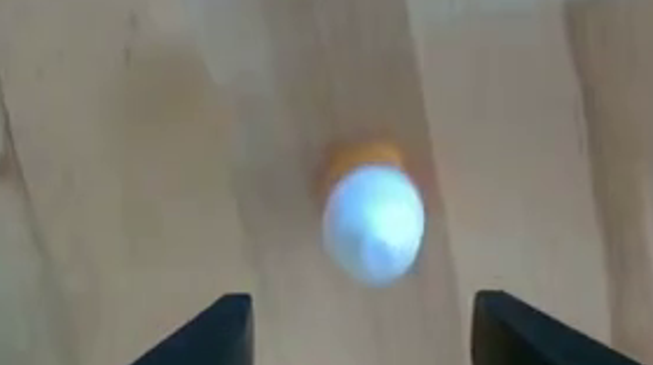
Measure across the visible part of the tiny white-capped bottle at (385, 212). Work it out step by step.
True span ≈ 1.7 cm
Endpoints: (324, 212), (424, 212)
Span in the image = 424 − 324 = 100 px
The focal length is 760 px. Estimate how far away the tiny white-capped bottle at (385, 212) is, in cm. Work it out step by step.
Depth = focal length × true span ÷ span in the image = 760 × 1.7 ÷ 100 = 12.9 cm
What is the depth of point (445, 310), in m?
0.168
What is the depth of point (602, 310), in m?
0.165
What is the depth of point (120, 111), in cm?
16.2
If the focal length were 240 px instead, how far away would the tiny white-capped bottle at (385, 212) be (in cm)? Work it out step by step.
Depth = focal length × true span ÷ span in the image = 240 × 1.7 ÷ 100 = 4.1 cm
